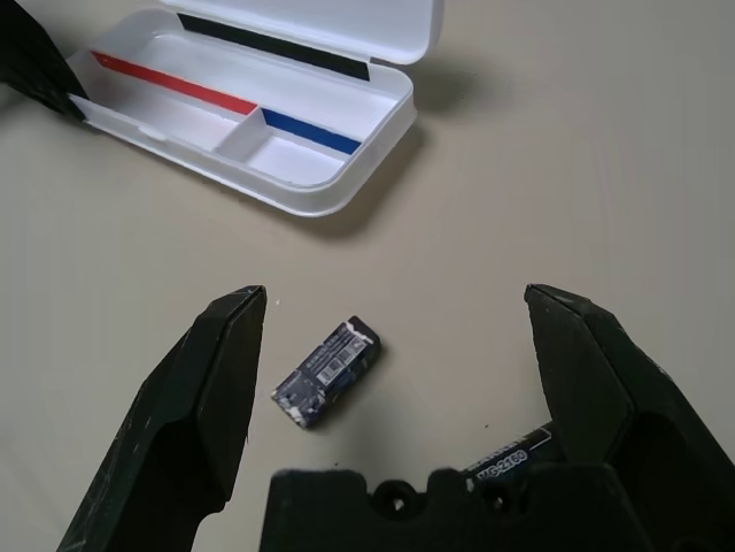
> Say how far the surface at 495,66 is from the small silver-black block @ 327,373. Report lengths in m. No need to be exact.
About 0.20 meters.
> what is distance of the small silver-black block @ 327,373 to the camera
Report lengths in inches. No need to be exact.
About 6 inches.
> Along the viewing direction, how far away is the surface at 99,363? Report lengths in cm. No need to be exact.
About 18 centimeters.
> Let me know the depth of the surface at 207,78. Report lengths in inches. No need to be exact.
About 10 inches.
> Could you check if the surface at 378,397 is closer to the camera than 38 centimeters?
Yes.
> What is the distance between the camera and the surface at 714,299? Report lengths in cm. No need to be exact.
About 18 centimeters.
